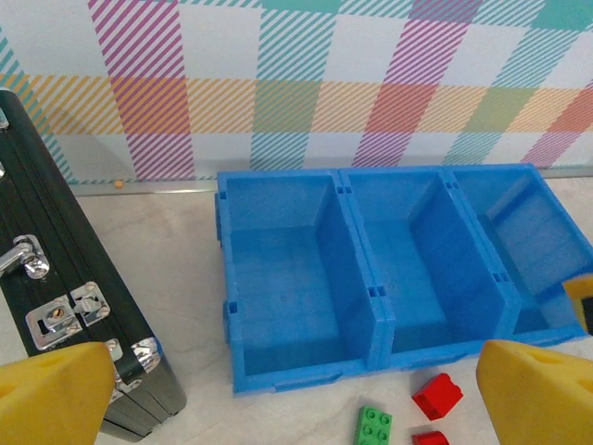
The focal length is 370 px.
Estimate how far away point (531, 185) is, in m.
0.527
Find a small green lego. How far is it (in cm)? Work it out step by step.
Pixel: (373, 428)
Edge pixels: (358, 424), (390, 430)
Span in the image = sqrt((390 - 358)^2 + (430 - 424)^2) = 33 px
Real span ≈ 3.6 cm
Distance from the camera = focal length * real span / span in the image = 370 * 3.6 / 33 = 40.4 cm
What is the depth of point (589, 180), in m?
0.713
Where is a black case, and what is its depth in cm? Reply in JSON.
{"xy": [94, 310], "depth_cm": 22.1}
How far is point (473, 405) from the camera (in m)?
0.434
